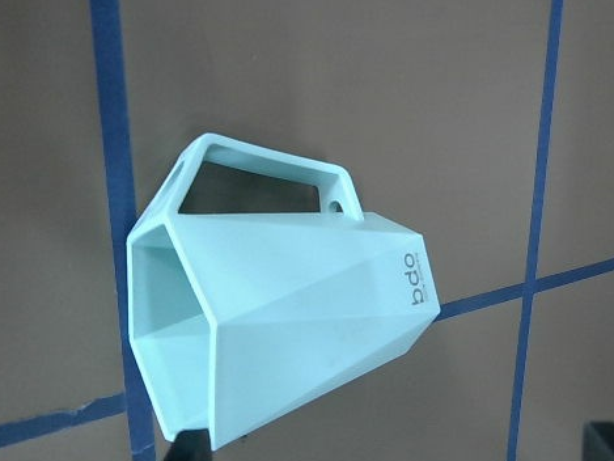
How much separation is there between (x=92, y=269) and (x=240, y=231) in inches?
2.64

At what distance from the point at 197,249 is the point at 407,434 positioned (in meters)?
0.213

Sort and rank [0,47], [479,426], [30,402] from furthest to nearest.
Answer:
[479,426] > [30,402] > [0,47]

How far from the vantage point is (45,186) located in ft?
0.732

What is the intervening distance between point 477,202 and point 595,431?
0.213m

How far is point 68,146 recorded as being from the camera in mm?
224

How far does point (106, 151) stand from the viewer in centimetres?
23.1

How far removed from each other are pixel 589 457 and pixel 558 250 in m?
0.270

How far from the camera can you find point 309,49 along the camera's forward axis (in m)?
0.262

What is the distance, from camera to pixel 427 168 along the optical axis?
1.024 feet

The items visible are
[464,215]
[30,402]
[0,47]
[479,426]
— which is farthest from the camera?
[479,426]

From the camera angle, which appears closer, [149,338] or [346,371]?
[346,371]

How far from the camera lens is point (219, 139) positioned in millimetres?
233

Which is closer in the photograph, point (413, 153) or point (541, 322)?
point (413, 153)

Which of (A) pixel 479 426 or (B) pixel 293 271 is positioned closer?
(B) pixel 293 271

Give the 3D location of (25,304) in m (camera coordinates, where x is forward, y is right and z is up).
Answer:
(0.230, -0.103, -0.027)

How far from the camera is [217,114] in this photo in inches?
9.78

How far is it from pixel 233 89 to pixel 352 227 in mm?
74

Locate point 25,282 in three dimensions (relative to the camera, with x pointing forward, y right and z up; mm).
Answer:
(228, -102, -19)

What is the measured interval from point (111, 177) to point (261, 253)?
0.227 feet

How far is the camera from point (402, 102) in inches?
11.58

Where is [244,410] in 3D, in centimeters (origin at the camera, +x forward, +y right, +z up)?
(19.8, -2.0, -5.8)

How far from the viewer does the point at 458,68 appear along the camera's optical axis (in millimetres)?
307
